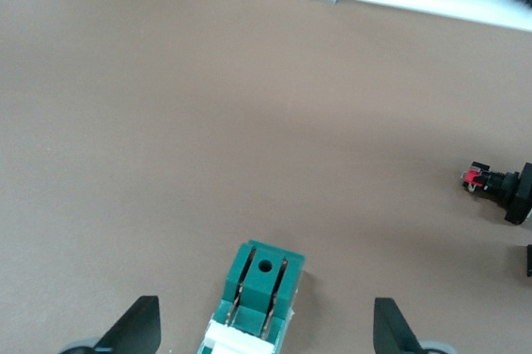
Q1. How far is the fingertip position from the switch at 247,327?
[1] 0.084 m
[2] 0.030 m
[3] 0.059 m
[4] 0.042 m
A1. 3

